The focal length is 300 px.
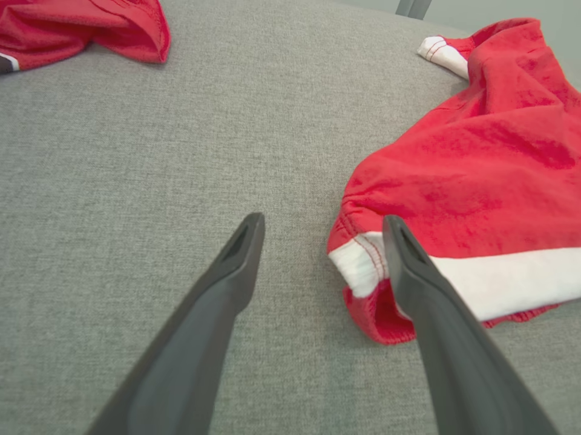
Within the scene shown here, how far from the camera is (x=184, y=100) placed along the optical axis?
19.2 centimetres

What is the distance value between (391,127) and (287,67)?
9.4cm

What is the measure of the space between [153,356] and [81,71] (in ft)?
0.696

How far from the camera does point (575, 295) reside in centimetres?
12.3

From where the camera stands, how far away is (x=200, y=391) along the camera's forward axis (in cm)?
6.3

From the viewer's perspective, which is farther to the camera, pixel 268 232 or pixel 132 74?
pixel 132 74

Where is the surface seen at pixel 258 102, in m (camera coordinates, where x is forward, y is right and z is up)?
(0.201, -0.021, 0.079)

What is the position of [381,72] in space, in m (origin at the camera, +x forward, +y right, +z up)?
(0.245, 0.078, 0.125)

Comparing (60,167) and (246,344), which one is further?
(60,167)

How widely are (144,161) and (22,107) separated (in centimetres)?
8.4

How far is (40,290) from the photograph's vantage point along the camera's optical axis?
129 mm

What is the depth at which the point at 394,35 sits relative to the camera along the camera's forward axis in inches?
11.75

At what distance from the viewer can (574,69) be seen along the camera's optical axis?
0.362 metres

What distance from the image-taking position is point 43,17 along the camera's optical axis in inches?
7.08

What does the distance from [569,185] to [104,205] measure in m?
0.253

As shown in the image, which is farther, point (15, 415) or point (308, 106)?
point (308, 106)

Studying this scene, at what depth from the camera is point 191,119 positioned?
0.184 meters
